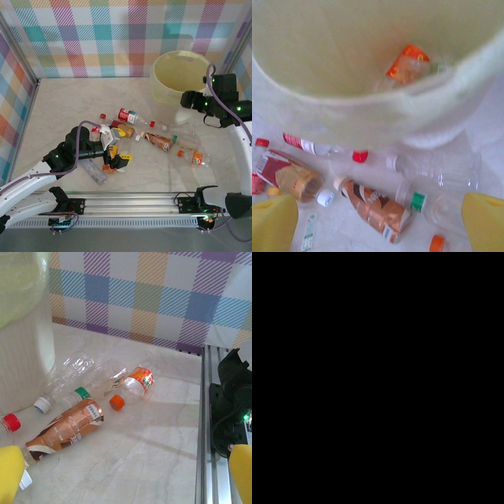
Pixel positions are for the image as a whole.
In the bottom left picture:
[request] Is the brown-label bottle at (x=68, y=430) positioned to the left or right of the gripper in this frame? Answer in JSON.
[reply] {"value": "left"}
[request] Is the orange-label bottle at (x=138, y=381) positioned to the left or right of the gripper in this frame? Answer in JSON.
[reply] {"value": "right"}
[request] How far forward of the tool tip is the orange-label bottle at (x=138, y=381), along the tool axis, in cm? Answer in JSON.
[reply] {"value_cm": 33.7}
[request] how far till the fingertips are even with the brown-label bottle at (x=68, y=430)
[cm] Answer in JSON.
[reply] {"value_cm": 20.5}
